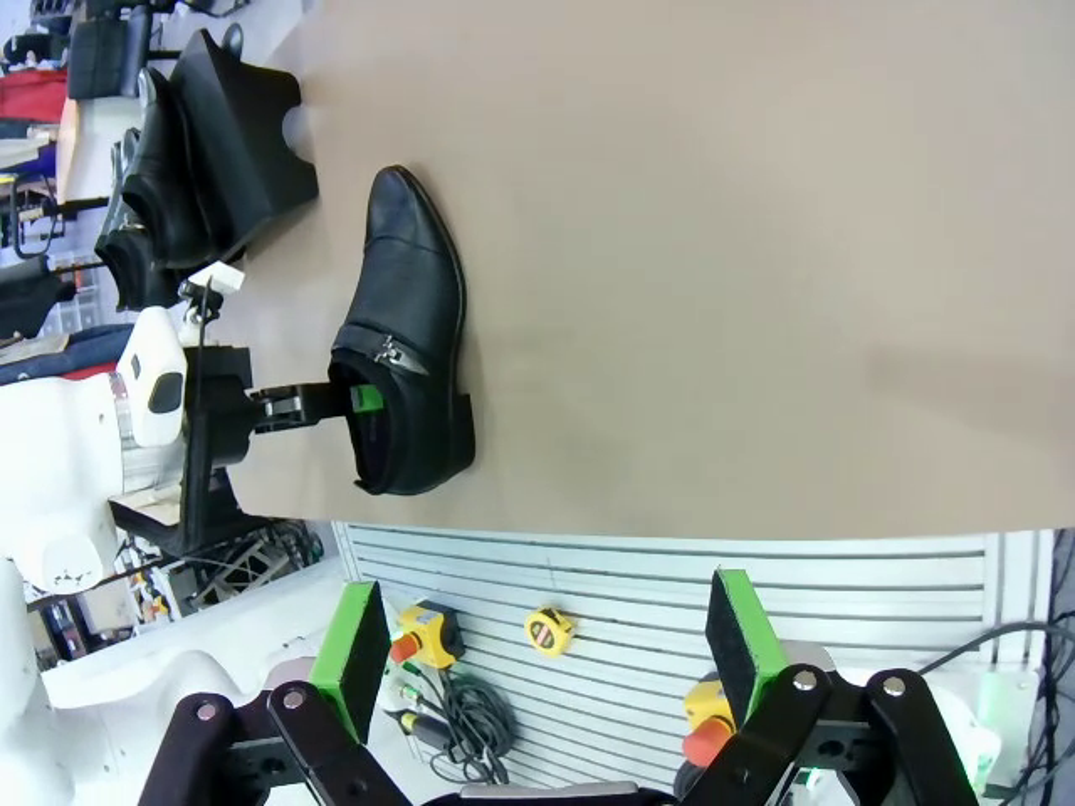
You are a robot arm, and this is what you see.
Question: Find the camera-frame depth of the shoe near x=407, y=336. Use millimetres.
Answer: 467 mm

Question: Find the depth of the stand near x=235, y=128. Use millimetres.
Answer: 532 mm

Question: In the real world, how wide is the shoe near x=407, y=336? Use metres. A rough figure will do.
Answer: 0.10 m

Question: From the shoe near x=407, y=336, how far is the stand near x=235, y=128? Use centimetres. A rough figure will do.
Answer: 32 cm

